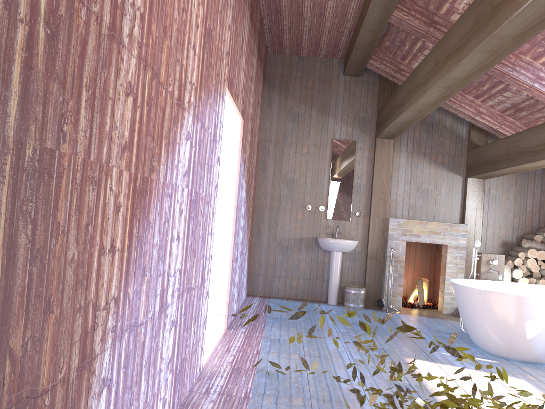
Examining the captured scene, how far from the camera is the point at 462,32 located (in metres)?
3.62

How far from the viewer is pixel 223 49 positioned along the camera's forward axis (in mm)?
3373

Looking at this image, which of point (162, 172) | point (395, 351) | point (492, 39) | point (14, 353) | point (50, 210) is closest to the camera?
point (14, 353)

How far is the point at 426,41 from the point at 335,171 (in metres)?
2.22

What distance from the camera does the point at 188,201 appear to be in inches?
104

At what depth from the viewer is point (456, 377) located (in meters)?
3.83

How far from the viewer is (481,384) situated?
370cm

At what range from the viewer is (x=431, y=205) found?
6993mm

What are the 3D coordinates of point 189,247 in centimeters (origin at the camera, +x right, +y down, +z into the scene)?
(-48, 25, 276)

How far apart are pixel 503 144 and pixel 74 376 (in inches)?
227

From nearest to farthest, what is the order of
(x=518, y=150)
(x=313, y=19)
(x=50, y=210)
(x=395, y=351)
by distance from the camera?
1. (x=50, y=210)
2. (x=395, y=351)
3. (x=518, y=150)
4. (x=313, y=19)

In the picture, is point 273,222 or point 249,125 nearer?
point 249,125

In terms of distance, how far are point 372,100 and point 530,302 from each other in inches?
150

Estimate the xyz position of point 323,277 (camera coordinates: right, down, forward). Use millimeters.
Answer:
(755, 1078, 7006)

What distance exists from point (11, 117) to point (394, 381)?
11.1ft

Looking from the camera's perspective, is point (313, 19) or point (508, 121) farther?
point (508, 121)

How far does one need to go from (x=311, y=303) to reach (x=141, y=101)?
17.6 feet

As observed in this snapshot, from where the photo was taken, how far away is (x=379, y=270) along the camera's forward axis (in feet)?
22.6

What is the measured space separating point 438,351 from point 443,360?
29cm

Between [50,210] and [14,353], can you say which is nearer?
[14,353]

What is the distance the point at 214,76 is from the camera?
3.12 metres

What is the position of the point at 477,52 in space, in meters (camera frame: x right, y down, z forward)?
(1.46, -1.09, 3.37)

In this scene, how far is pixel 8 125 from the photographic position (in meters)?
0.95
